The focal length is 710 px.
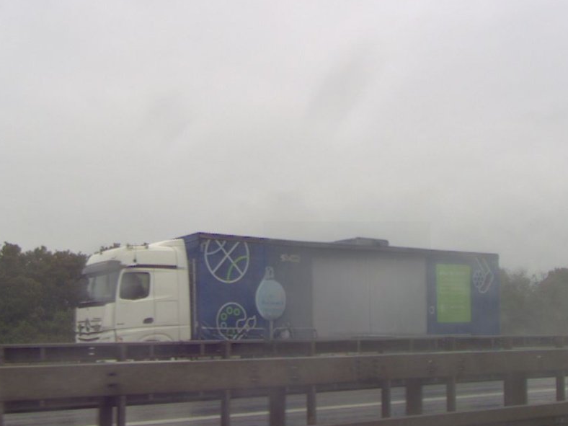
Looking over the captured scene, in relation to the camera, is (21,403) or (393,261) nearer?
(21,403)

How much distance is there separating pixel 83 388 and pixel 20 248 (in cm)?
2656

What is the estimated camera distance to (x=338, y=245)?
23596 mm

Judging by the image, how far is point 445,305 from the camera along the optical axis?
87.4 ft

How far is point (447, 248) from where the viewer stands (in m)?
26.9

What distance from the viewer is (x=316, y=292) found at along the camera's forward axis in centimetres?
2281

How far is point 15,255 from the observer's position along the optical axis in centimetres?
2795

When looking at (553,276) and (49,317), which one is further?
(553,276)

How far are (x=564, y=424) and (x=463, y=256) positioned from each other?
2189 cm

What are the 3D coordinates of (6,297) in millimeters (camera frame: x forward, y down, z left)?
(26372, 3091, 10776)

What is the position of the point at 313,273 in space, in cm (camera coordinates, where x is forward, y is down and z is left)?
(2283, 185, -87)

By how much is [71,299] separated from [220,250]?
36.9ft

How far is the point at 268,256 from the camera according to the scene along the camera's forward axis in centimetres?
2173

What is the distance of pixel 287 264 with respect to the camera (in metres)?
22.2

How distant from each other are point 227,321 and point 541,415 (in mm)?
15206

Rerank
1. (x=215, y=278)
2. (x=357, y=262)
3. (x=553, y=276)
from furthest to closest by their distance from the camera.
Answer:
(x=553, y=276), (x=357, y=262), (x=215, y=278)

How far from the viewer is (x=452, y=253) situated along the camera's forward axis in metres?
27.2

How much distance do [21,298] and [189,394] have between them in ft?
82.0

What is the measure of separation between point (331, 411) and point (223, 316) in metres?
15.9

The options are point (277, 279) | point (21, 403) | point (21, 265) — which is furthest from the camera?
point (21, 265)

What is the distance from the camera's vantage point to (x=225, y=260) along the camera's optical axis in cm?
2087

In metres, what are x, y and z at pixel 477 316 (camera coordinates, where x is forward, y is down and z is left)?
(27.57, 3.80, -7.13)

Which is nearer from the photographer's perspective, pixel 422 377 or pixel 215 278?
pixel 422 377
